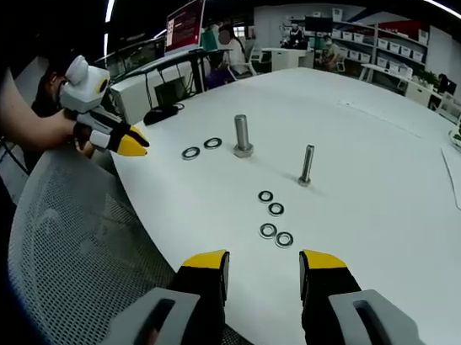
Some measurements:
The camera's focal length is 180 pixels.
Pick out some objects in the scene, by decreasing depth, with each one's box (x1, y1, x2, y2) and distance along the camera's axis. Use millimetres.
- metal washer: [203, 137, 222, 150], 335 mm
- metal washer: [181, 146, 200, 160], 312 mm
- silver metal bolt: [233, 114, 254, 158], 288 mm
- silver metal bolt: [298, 145, 314, 187], 241 mm

